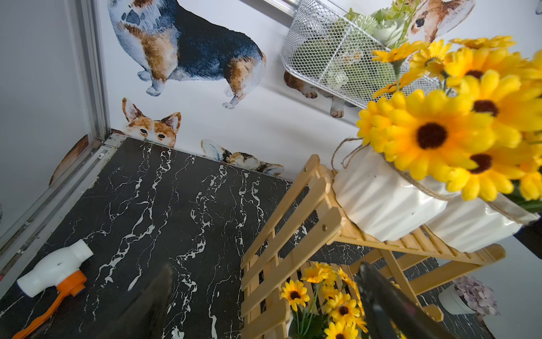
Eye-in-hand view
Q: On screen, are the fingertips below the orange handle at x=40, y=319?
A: no
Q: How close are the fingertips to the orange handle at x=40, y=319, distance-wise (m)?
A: 0.34
